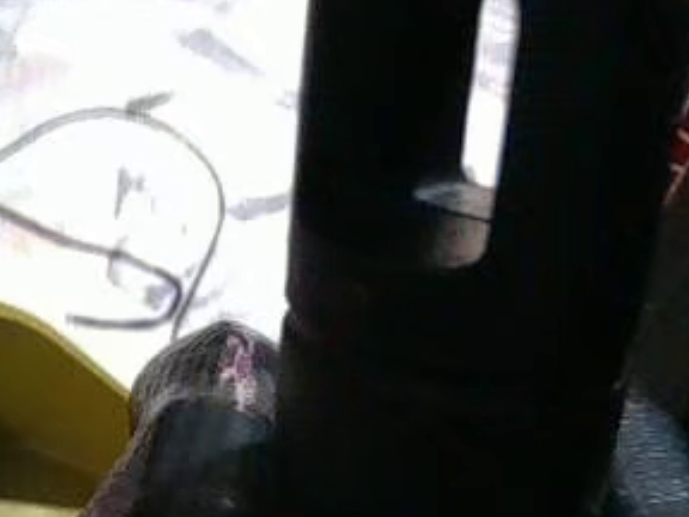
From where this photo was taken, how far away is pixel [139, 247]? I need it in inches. 51.0
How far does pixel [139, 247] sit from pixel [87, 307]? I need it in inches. 5.5
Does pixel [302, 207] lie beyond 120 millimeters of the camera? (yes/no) no
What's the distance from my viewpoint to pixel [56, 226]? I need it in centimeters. 128.5
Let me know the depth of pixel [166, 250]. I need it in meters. 1.312
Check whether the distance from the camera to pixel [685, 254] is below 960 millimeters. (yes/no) yes
